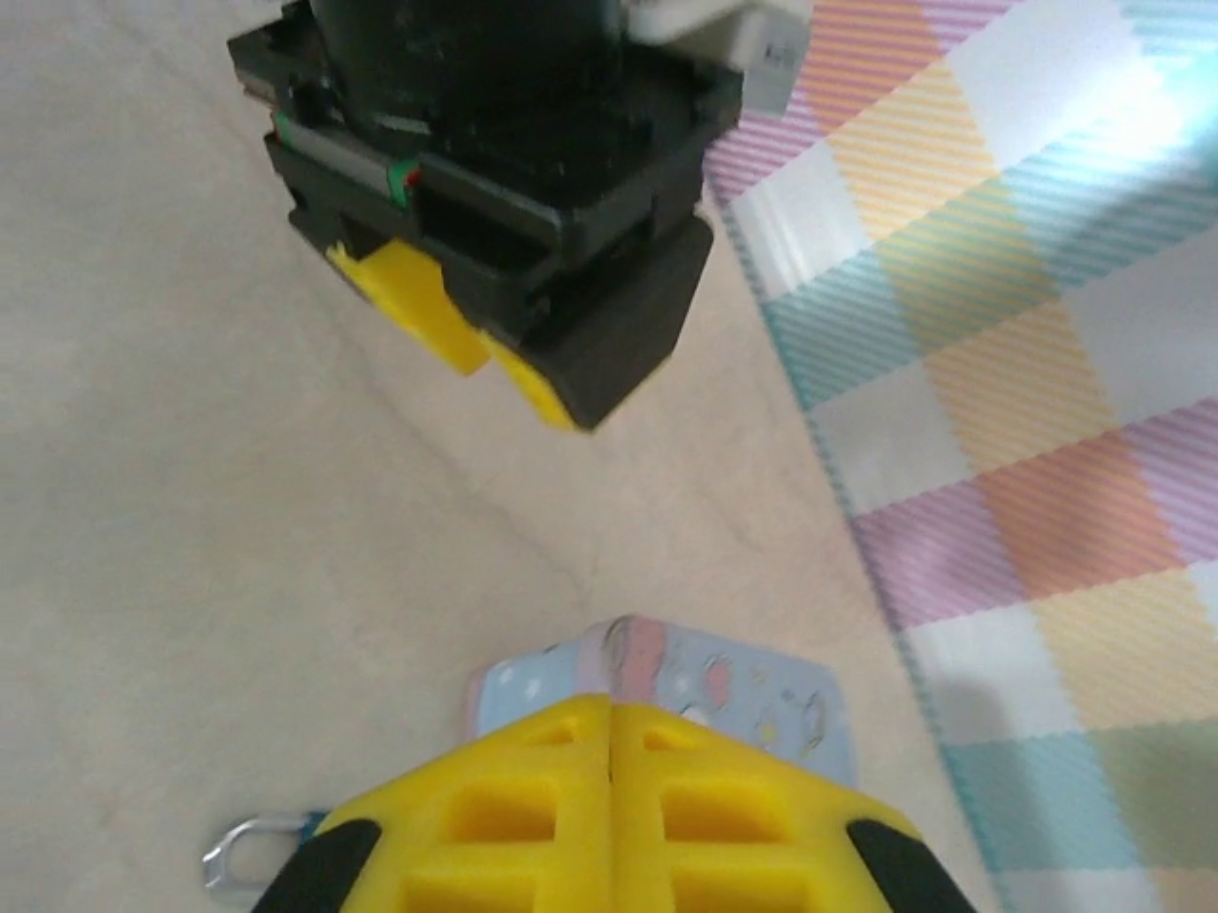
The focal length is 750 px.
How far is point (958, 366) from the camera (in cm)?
49.4
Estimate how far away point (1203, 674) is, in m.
0.430
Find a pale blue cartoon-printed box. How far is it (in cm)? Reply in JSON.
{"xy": [775, 702], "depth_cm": 25.7}
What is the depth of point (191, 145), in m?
0.260
